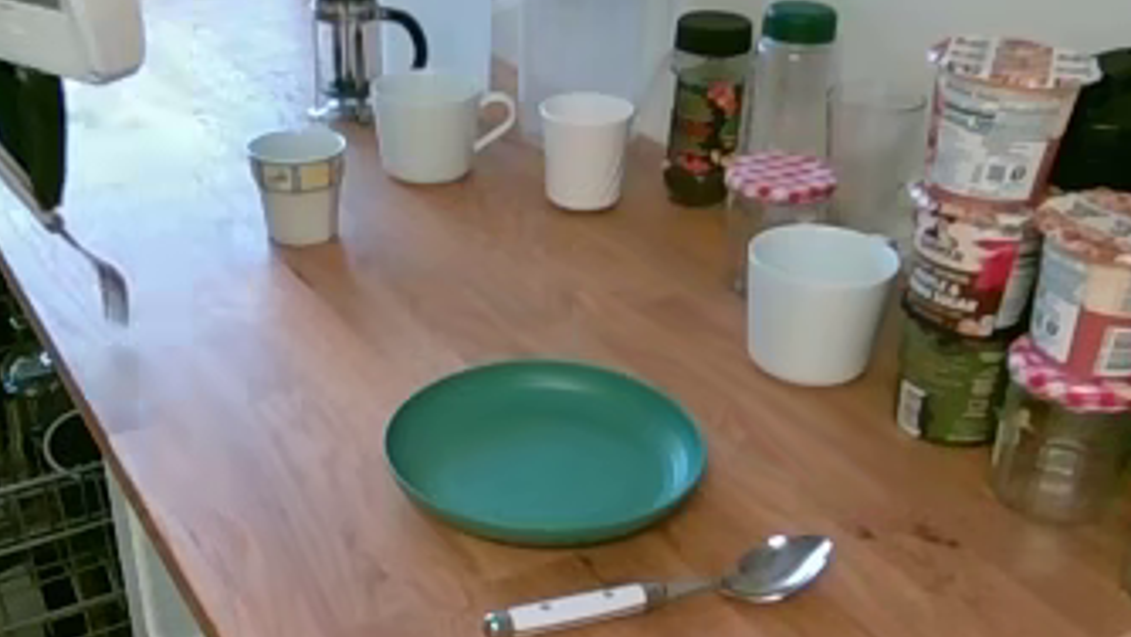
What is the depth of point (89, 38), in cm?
72.8
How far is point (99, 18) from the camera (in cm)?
72.8
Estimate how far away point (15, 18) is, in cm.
76.4
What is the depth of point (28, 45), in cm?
76.7
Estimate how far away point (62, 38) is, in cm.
74.5
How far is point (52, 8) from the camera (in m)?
0.739
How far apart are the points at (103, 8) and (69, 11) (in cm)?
1.8
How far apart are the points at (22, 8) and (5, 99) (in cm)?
7.9
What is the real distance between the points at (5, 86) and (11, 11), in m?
0.061
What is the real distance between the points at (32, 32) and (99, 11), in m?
0.058
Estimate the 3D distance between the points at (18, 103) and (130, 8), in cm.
11.6
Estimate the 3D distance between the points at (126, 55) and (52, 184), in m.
0.129
